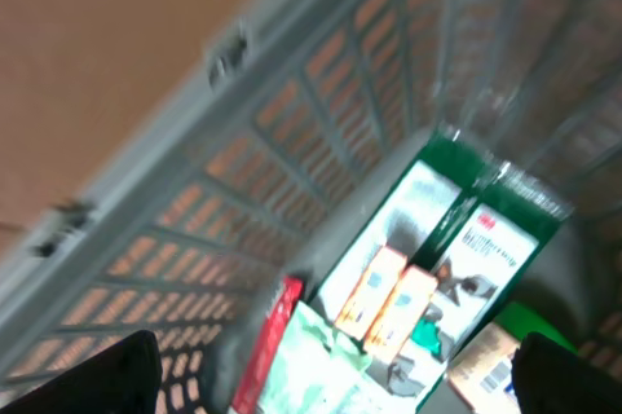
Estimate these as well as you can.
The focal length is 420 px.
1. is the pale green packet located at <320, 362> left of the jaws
yep
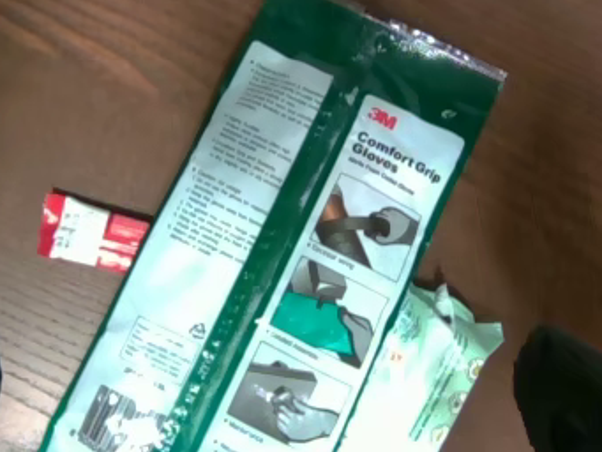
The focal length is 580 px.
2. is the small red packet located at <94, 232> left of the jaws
yep
